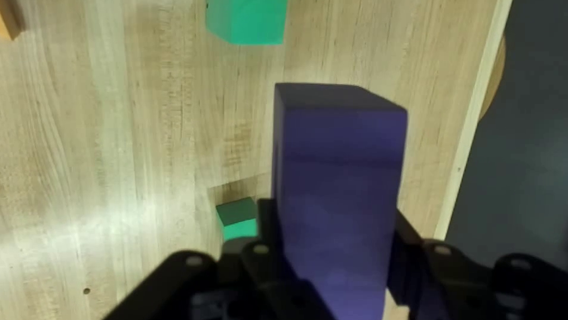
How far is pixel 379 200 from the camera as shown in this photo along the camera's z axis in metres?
0.145

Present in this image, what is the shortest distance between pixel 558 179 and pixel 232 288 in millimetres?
2484

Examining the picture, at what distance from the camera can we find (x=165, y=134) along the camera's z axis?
0.376 meters

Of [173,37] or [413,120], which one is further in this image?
[413,120]

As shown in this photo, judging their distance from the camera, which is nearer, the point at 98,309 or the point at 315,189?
the point at 315,189

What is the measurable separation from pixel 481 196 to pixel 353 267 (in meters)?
2.096

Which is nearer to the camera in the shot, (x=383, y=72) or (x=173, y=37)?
(x=173, y=37)

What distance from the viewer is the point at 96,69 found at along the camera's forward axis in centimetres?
33.5

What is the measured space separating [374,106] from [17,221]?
340mm

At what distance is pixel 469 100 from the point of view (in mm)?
488

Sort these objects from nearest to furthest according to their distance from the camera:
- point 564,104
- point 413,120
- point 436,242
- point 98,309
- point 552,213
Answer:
point 436,242
point 98,309
point 413,120
point 564,104
point 552,213

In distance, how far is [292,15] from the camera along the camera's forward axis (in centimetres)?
37.8

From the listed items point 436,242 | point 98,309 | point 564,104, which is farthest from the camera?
point 564,104

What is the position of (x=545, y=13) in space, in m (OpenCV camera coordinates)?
(0.980, -0.549, 1.768)

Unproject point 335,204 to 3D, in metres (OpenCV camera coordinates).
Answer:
(0.016, 0.014, 0.143)

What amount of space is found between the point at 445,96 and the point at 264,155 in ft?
0.659

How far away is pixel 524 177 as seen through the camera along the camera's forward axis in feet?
6.925

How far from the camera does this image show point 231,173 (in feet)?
1.360

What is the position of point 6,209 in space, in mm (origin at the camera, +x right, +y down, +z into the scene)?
(-232, 41, 349)

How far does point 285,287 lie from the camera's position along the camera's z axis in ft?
0.325

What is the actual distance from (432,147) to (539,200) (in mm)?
2044

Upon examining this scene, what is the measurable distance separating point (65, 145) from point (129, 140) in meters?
0.051

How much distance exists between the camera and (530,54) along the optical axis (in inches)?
71.64
